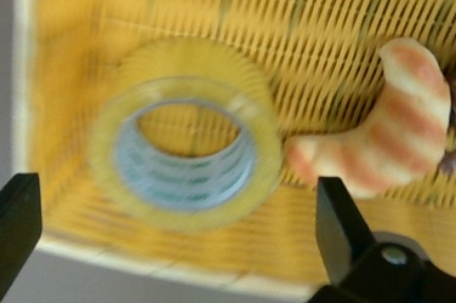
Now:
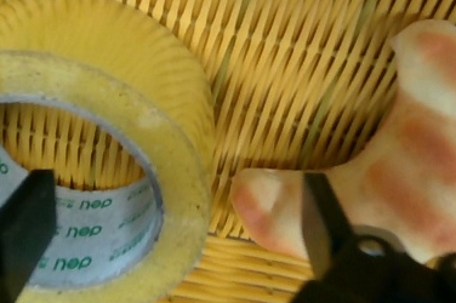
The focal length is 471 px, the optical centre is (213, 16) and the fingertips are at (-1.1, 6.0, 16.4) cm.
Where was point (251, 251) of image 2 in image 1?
[296, 191]
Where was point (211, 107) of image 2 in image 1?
[270, 98]
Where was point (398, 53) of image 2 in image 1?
[382, 59]
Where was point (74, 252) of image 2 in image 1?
[195, 192]
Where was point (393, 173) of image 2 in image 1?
[384, 130]
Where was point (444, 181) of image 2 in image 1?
[413, 132]
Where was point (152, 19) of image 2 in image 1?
[233, 48]
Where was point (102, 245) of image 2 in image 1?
[212, 186]
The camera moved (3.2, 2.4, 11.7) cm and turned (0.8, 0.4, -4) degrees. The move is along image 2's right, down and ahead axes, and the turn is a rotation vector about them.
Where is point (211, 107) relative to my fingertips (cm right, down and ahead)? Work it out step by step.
In image 1: (270, 98)
Lens distortion: small
Without the rotation = (270, 98) rotated by (-0.8, -0.4, 4) degrees = (261, 108)
Shift in x = 261 − 211 = 50 px
Pixels from centre = 261 − 213 = 48 px
Depth = (focal length × move right − pixels from centre × move ahead) ÷ shift = (471 × 3.2 − 48 × 11.7) ÷ 50 = (1507.2 − 561.6) ÷ 50 = 945.6 ÷ 50 = 18.9 cm
Right of the camera = (x − centre x) × depth ÷ focal length = (211 − 213) × 18.9 ÷ 471 = -0.1 cm
Down from the camera = (y − centre y) × depth ÷ focal length = (107 − 16) × 18.9 ÷ 471 = 3.7 cm
From the fingertips = (right, down, depth) − fingertips = (-0.1, 3.7, 18.9) − (-1.1, 6.0, 16.4) = (1.0, -2.3, 2.5) cm
Between the fingers? no
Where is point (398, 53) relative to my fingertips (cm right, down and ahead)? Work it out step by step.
In image 1: (382, 59)
Lens distortion: small
Without the rotation = (382, 59) rotated by (-0.8, -0.4, 4) degrees = (375, 77)
Shift in y = 77 − 53 = 24 px
Pixels from centre = 77 − 16 = 61 px
Depth = (focal length × move down − pixels from centre × move ahead) ÷ shift = (471 × 2.4 − 61 × 11.7) ÷ 24 = (1130.4 − 713.7) ÷ 24 = 416.7 ÷ 24 = 17.4 cm
Right of the camera = (x − centre x) × depth ÷ focal length = (398 − 213) × 17.4 ÷ 471 = 6.8 cm
Down from the camera = (y − centre y) × depth ÷ focal length = (53 − 16) × 17.4 ÷ 471 = 1.4 cm
From the fingertips = (right, down, depth) − fingertips = (6.8, 1.4, 17.4) − (-1.1, 6.0, 16.4) = (7.9, -4.6, 1.0) cm
Between the fingers? no
